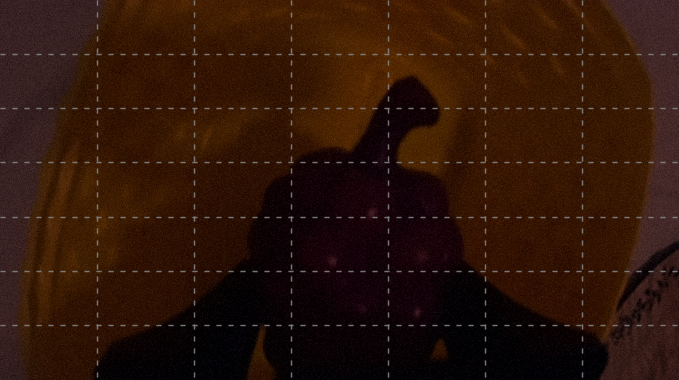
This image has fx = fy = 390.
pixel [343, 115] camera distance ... 21.0 cm
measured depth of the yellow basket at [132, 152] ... 13.8 cm
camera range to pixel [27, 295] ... 9.3 cm
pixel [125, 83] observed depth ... 11.9 cm
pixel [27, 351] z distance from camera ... 9.1 cm
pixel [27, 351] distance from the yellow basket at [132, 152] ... 8.6 cm
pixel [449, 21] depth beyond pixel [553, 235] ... 2.8 cm
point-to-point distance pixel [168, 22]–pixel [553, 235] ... 17.5 cm
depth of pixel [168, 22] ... 12.6 cm
